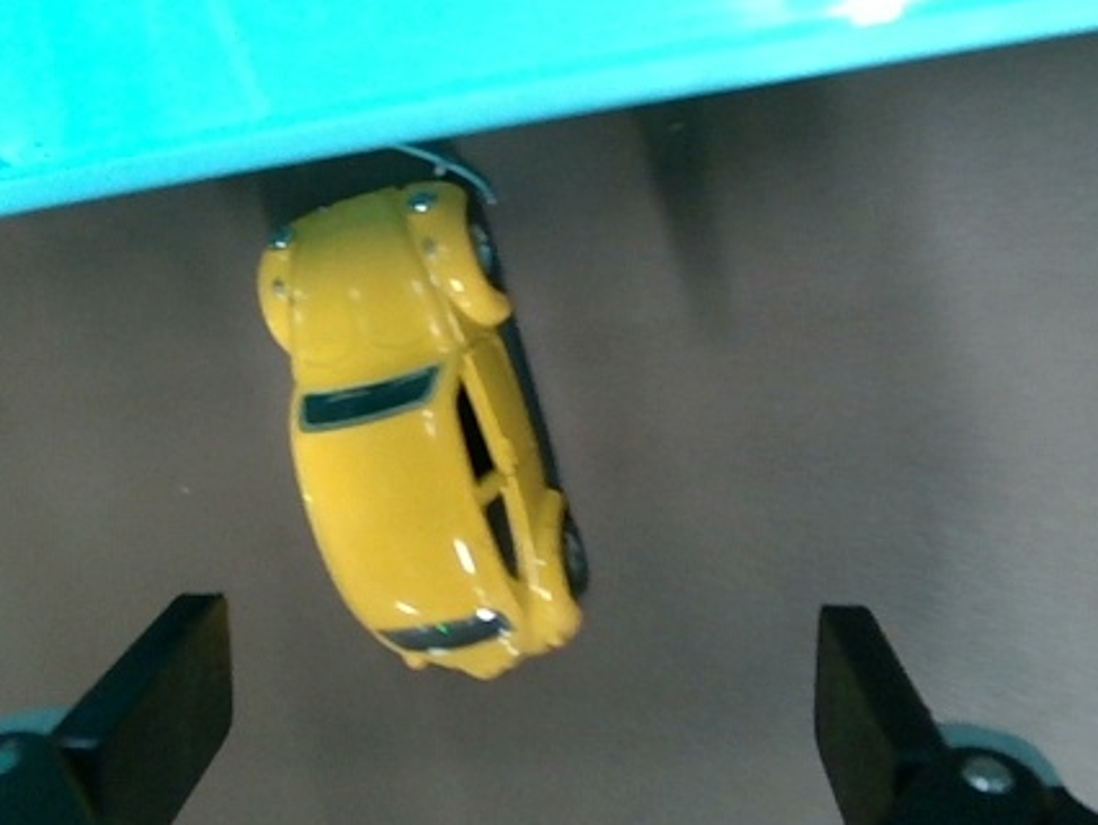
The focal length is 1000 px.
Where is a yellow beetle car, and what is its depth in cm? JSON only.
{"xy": [444, 529], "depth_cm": 19.3}
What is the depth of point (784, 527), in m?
0.22
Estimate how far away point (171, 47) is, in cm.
22.0
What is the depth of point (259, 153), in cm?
11.6
